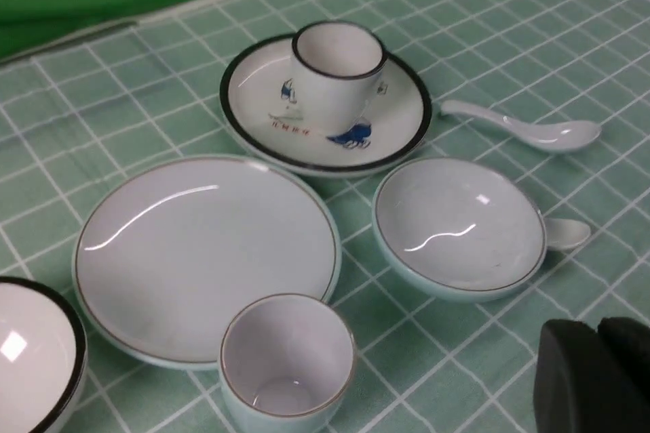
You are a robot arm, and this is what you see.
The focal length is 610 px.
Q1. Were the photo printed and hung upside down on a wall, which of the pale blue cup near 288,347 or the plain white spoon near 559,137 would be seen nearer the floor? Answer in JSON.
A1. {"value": "the plain white spoon"}

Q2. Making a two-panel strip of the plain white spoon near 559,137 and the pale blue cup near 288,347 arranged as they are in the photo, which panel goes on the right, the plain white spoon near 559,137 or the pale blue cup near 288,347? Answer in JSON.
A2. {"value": "the plain white spoon"}

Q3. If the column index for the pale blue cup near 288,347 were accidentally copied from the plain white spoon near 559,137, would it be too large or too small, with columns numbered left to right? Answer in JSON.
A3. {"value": "too large"}

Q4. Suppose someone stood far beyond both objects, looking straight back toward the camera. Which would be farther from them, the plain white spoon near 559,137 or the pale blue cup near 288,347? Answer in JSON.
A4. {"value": "the pale blue cup"}

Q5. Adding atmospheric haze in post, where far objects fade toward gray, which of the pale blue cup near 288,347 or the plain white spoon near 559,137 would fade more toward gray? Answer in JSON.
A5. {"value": "the plain white spoon"}

